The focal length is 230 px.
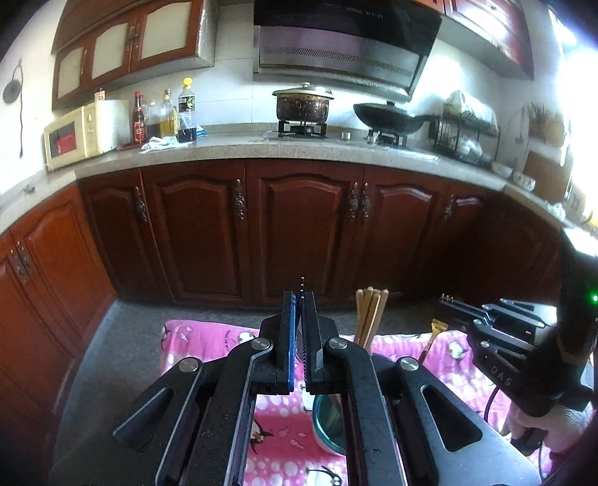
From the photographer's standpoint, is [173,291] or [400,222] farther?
[173,291]

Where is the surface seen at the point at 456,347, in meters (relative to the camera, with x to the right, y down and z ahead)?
(0.308, 0.197, 0.329)

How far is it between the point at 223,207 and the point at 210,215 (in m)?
0.06

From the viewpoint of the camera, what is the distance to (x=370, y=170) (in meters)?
0.74

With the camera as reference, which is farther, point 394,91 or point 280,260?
point 394,91

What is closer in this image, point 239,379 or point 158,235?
point 239,379

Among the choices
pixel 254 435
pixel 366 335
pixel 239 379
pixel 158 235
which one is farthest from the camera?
pixel 158 235

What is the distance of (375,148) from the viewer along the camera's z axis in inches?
29.22

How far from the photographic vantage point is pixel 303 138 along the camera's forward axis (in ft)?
2.63

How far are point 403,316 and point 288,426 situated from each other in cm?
102.8

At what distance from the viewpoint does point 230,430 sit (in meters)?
0.04

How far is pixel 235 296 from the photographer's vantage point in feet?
3.35

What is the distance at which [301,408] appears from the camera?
29.0 cm

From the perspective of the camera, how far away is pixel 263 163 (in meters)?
0.71

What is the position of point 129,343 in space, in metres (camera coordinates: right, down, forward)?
(-0.809, 0.481, 0.829)

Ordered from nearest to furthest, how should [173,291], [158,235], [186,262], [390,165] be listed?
[390,165], [158,235], [186,262], [173,291]

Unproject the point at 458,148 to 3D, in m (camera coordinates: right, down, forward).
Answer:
(0.938, -0.550, 0.996)

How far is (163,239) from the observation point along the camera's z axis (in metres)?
0.83

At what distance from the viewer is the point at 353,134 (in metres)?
1.06

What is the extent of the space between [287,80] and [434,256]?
3.845 feet

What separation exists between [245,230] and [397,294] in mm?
815

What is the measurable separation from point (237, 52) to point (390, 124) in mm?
882

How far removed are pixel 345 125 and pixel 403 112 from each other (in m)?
0.45
